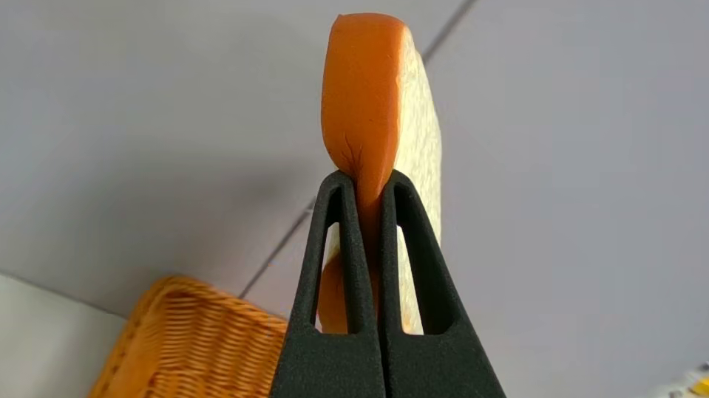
farthest of the spot at <126, 57> and the bread slice at <378, 97>	the spot at <126, 57>
farthest of the spot at <368, 88> and the spot at <566, 275>	the spot at <566, 275>
farthest of the spot at <347, 348> and the spot at <135, 370>	the spot at <135, 370>
farthest of the spot at <553, 88> and the spot at <46, 199>	the spot at <46, 199>
distance from the spot at <553, 88> to the spot at <566, 275>	16.7 centimeters
point-to-point distance the bread slice at <378, 97>–the spot at <368, 88>	0.4 centimeters
